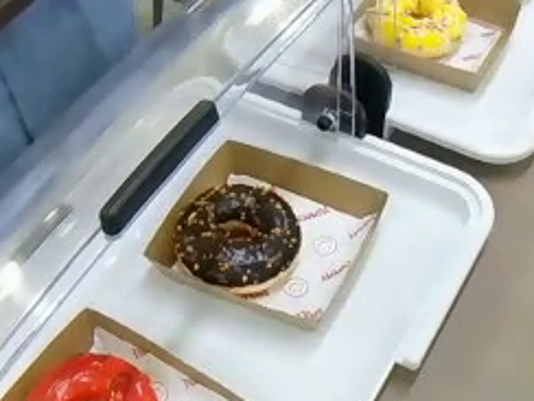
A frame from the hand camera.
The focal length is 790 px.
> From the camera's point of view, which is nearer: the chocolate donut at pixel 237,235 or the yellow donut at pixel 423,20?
the chocolate donut
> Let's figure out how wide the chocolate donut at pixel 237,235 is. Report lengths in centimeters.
9.0cm
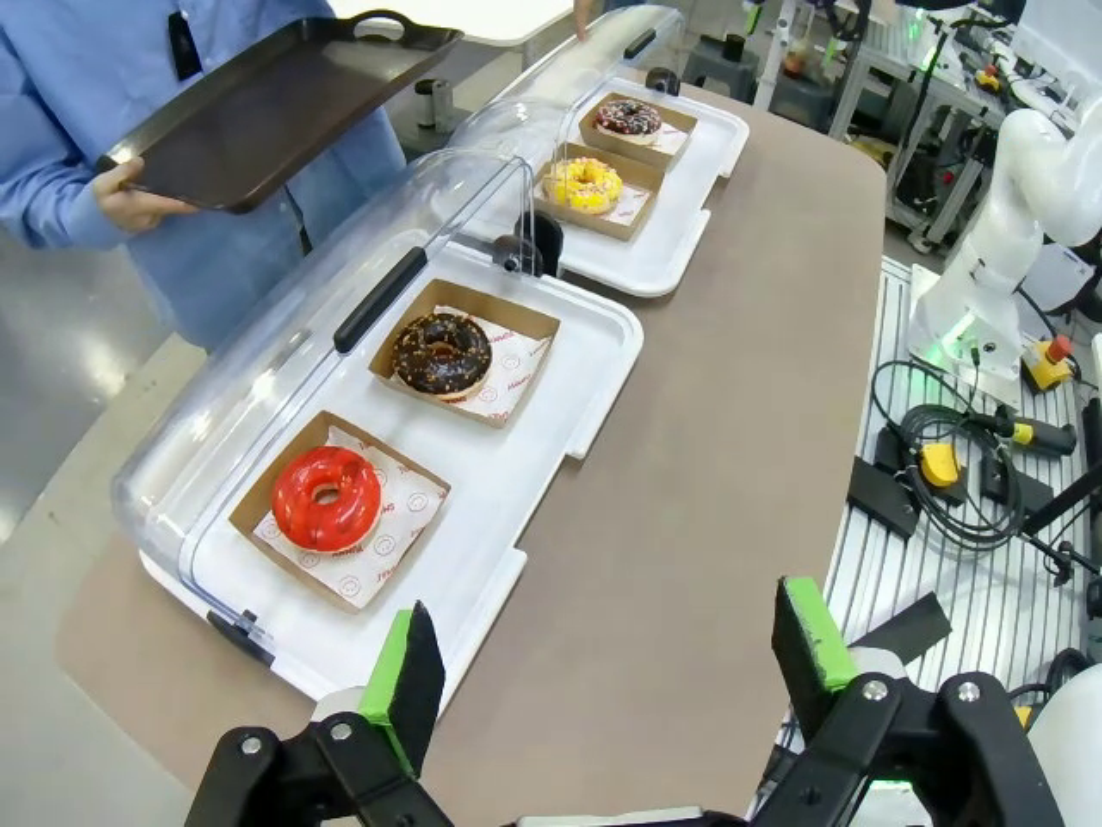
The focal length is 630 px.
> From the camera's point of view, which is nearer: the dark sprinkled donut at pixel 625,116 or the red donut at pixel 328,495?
the red donut
